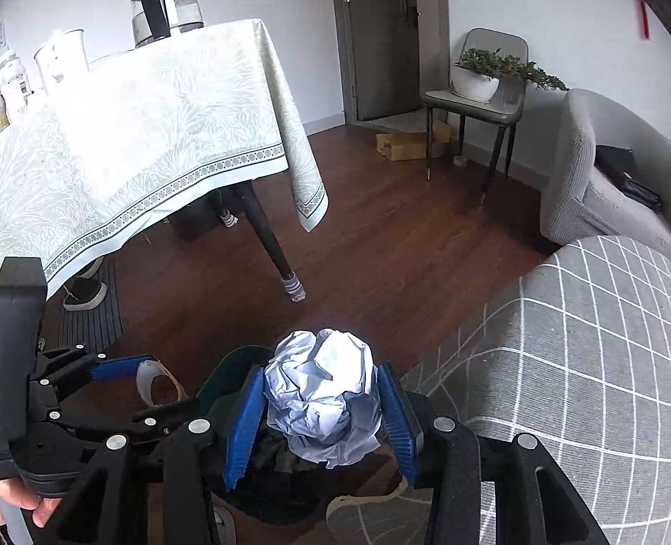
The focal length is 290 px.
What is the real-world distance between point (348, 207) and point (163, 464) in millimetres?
1174

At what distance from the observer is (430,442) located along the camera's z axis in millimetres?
69

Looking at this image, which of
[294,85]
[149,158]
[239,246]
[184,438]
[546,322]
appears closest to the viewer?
[184,438]

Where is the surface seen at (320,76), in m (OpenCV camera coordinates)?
(-0.087, -1.402, 1.738)

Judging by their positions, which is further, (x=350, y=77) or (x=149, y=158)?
(x=350, y=77)

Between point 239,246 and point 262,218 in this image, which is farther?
point 239,246

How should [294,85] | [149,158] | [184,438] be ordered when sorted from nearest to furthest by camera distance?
[184,438], [149,158], [294,85]

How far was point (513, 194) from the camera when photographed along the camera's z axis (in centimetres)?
122.7

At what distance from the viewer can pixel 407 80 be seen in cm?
214.5

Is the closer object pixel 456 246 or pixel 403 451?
pixel 403 451

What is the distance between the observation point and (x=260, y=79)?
37.8 cm

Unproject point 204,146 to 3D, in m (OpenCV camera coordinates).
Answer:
(-0.204, -0.204, 0.401)

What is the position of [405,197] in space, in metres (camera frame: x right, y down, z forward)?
(0.306, -0.327, 1.215)

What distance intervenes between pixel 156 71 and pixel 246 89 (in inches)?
5.75

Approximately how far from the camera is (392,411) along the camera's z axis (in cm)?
8.9

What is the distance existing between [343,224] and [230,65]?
31.00 inches

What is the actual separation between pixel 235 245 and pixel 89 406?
0.784 metres

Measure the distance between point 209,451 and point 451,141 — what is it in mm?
1793

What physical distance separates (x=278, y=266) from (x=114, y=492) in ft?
2.387

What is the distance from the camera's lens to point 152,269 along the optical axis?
3.298 feet

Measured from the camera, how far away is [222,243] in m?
1.071

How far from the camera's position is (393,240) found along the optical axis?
3.302 ft

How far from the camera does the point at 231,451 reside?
2.60 inches
